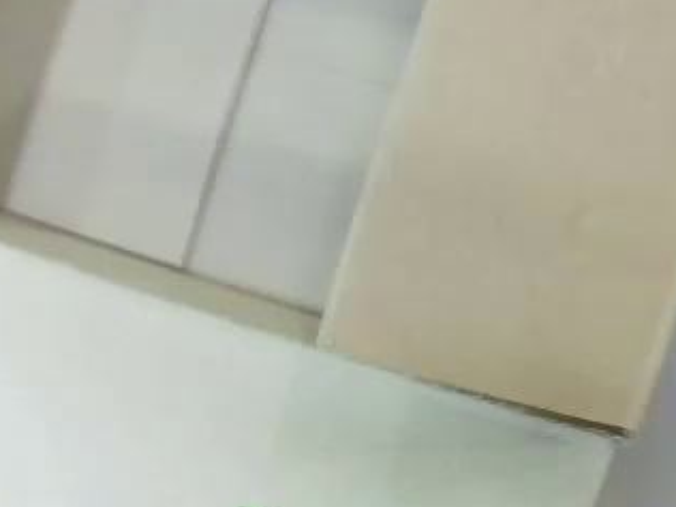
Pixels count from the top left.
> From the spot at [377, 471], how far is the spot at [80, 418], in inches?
5.2
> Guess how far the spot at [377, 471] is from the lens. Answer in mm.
290
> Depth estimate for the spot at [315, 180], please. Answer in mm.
390
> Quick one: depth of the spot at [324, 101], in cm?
39.0
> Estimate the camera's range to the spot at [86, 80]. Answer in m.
0.417
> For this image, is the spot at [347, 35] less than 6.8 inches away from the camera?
No.
